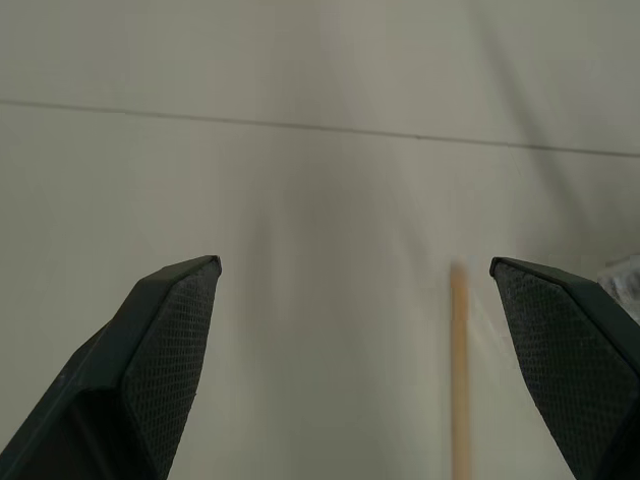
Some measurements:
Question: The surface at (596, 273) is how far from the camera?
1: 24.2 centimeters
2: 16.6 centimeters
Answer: 1: 24.2 centimeters

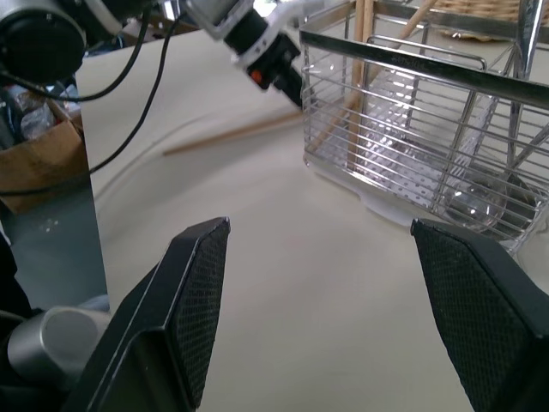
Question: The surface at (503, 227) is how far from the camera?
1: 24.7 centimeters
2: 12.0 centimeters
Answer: 1: 24.7 centimeters

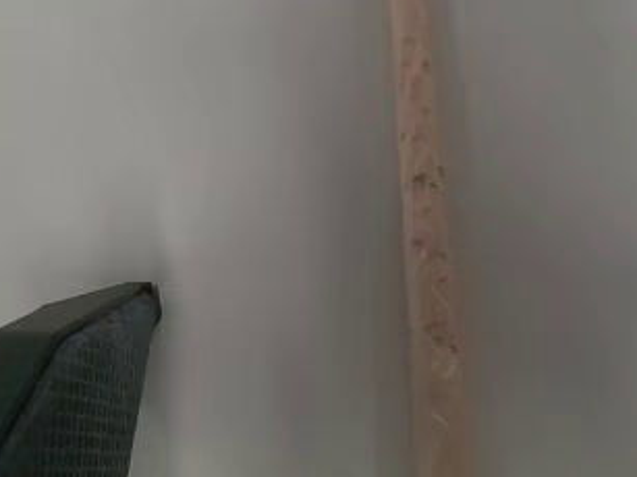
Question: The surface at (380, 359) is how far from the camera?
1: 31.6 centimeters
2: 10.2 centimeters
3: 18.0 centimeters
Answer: 2: 10.2 centimeters

